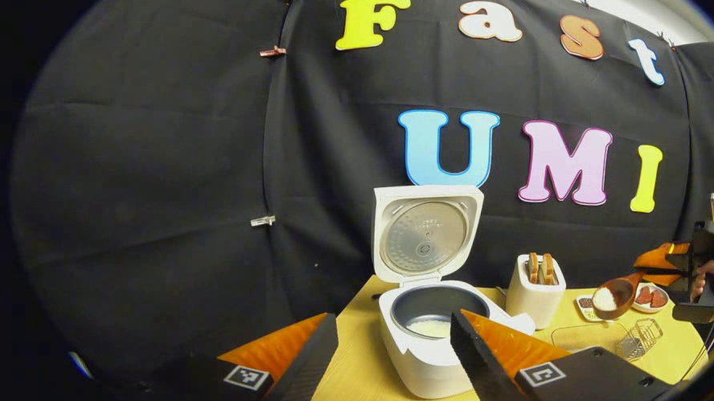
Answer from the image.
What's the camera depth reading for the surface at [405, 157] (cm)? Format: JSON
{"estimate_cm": 81.6}

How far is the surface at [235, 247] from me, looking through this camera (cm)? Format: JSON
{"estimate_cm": 79.5}

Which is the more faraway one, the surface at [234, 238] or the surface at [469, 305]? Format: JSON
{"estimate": "surface at [234, 238]"}

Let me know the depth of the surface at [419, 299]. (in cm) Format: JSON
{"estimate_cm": 53.3}

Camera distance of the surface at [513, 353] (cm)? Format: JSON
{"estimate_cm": 7.7}

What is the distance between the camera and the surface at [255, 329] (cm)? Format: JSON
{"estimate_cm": 82.6}

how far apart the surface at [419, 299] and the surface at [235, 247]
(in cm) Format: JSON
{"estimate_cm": 61.6}

